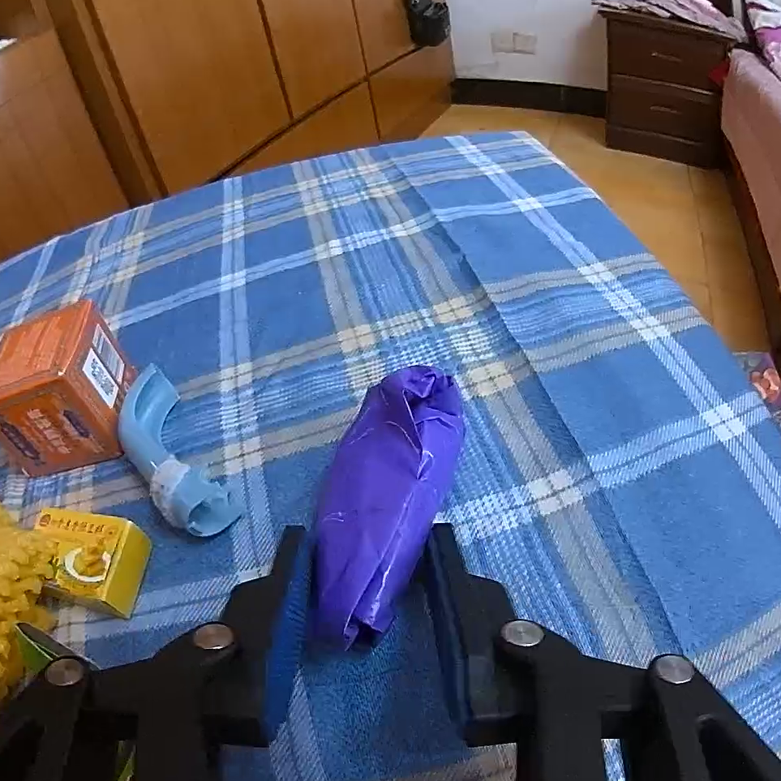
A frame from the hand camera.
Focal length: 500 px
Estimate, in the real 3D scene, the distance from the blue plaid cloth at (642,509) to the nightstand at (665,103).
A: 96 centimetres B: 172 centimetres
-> B
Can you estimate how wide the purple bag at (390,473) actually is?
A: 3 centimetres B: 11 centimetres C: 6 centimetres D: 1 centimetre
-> A
